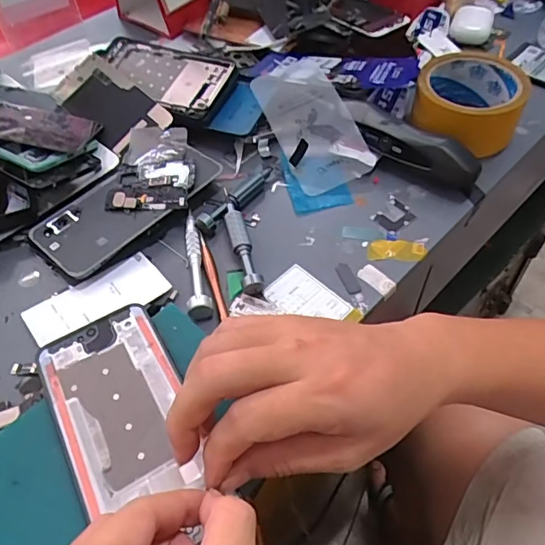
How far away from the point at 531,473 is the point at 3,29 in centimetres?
70.9

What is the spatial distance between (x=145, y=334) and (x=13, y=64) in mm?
411

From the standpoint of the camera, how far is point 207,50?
0.58 m

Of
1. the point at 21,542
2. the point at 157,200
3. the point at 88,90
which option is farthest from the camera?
the point at 88,90

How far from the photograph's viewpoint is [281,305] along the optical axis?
1.199 feet

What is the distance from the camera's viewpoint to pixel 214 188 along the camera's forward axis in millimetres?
438

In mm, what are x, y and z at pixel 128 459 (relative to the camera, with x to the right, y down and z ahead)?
(-83, 108, 282)

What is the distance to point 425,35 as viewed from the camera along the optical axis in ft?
1.80

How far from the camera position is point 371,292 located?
0.37 m

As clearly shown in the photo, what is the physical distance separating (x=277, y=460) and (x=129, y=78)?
414 mm

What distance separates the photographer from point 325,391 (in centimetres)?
23.7

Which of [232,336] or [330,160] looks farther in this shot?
[330,160]

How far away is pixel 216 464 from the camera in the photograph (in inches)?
9.67

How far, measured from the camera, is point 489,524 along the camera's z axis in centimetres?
47.3

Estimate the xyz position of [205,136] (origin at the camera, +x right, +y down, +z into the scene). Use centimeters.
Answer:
(-6.5, -13.1, 46.9)

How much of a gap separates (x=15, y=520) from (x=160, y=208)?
0.24m

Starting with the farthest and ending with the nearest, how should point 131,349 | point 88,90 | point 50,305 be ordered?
1. point 88,90
2. point 50,305
3. point 131,349

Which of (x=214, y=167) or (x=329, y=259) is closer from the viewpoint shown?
(x=329, y=259)

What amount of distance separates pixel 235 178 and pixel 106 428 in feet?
0.81

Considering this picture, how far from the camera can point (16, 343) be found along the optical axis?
35.6 cm

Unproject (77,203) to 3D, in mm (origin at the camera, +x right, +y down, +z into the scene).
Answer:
(-166, -59, 416)

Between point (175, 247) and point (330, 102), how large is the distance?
205 millimetres

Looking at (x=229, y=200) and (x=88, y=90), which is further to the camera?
(x=88, y=90)
